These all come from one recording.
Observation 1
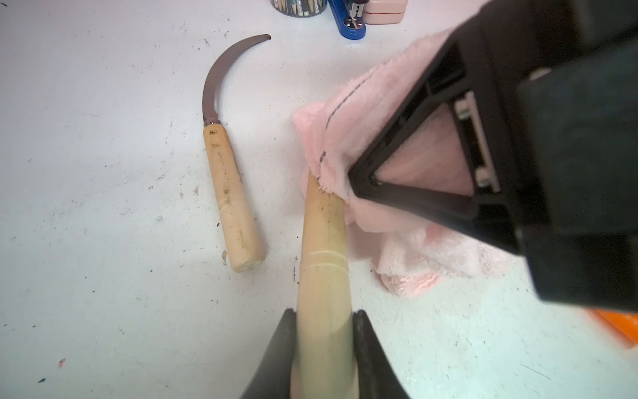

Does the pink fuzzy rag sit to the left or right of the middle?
right
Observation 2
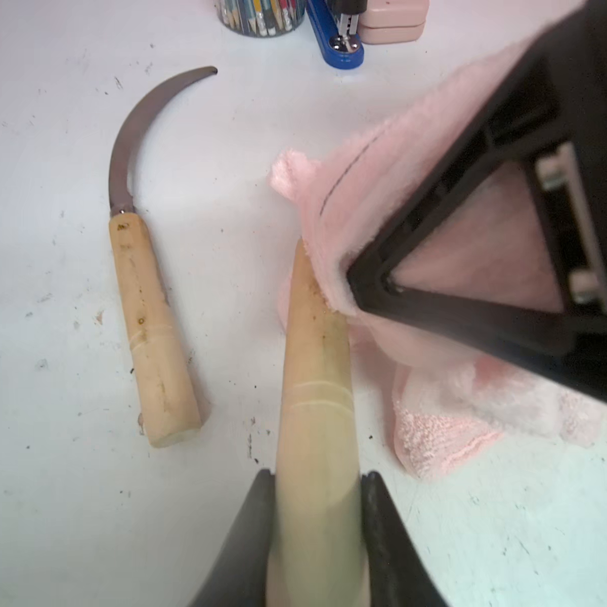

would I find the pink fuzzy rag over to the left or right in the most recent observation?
right
